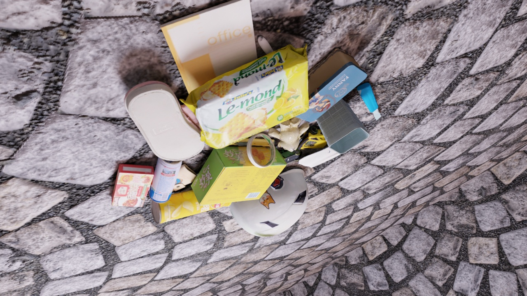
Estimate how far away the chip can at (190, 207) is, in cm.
102.8
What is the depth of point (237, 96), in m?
0.689
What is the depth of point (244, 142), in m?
0.932
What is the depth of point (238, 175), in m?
0.959
